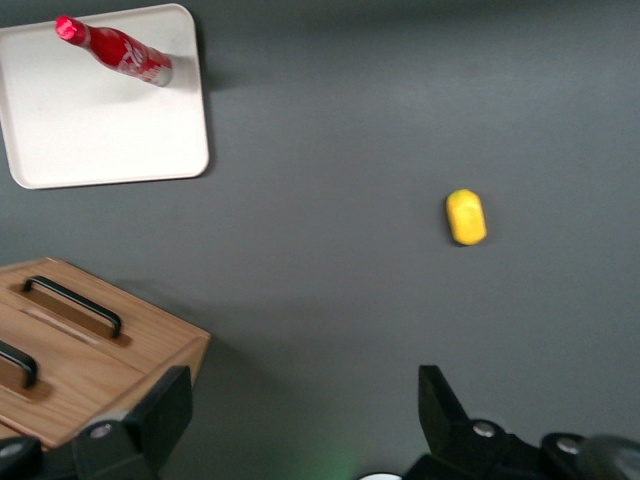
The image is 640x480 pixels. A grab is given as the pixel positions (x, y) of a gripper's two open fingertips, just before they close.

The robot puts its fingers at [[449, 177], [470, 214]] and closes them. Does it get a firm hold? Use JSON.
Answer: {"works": false, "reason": "finger_hits_object"}

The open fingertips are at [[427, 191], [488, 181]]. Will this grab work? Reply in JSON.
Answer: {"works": false, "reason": "slips"}

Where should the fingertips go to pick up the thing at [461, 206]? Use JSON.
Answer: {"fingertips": [[441, 221], [485, 212]]}

